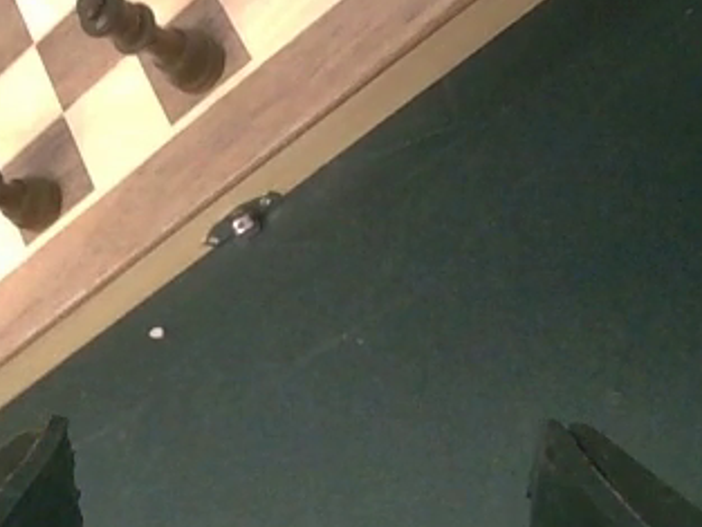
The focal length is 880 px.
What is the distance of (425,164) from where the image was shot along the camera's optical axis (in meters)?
0.23

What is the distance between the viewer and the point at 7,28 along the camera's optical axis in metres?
0.28

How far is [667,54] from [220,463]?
0.517 ft

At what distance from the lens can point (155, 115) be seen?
24.5cm

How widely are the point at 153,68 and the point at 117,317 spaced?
77 mm

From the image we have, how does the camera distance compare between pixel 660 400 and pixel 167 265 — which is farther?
pixel 167 265

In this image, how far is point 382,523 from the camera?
0.743ft

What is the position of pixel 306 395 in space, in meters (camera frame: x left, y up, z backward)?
(0.012, -0.035, -0.240)

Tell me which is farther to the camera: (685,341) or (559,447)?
(685,341)

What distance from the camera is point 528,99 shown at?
0.736 ft

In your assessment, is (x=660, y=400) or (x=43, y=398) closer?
(x=660, y=400)

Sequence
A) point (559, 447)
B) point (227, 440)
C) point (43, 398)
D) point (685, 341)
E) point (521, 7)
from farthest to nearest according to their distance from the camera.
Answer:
1. point (43, 398)
2. point (227, 440)
3. point (521, 7)
4. point (685, 341)
5. point (559, 447)

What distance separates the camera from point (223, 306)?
0.836 ft

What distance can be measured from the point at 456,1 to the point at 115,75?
105 mm

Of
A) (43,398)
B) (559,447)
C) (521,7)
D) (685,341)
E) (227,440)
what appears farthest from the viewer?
(43,398)

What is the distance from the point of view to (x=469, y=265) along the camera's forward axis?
0.740ft

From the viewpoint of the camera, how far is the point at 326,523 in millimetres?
233

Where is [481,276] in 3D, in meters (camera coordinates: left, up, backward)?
(-0.032, -0.003, -0.224)

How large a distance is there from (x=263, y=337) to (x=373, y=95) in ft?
0.24

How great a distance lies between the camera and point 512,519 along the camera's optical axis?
213mm

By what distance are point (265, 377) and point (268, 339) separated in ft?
0.03

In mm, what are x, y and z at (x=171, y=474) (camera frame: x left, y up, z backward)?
(52, -60, -255)
